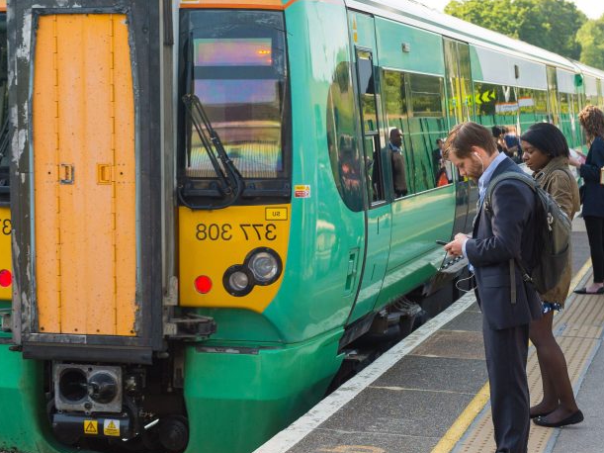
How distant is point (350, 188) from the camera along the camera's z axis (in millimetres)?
6519

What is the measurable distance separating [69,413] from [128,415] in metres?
0.32

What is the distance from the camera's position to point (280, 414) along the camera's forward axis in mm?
6122

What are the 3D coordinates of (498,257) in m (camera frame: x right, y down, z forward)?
(0.82, 0.13, 4.78)

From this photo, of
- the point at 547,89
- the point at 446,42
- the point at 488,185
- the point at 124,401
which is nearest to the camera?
the point at 488,185

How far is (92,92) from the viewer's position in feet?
18.2

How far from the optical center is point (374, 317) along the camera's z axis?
7.99m

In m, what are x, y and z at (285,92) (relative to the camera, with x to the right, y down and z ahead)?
(-0.09, -0.69, 5.90)

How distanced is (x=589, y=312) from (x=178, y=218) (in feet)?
16.1

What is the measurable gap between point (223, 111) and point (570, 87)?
16.7m

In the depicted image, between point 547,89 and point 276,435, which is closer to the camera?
point 276,435

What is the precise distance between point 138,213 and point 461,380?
2.51 metres

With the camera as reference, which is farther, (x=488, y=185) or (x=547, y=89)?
(x=547, y=89)

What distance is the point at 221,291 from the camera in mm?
5845

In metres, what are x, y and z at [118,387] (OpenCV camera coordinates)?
(-0.93, 0.81, 5.72)

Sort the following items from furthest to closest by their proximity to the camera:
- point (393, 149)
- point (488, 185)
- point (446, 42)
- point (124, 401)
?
point (446, 42)
point (393, 149)
point (124, 401)
point (488, 185)

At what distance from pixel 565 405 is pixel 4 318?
2968 millimetres

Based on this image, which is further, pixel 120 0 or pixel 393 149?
pixel 393 149

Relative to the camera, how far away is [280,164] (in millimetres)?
5871

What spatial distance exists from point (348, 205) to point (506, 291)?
1.77 m

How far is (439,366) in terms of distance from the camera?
736 cm

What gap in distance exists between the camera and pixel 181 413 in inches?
241

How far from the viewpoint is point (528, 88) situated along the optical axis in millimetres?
15336
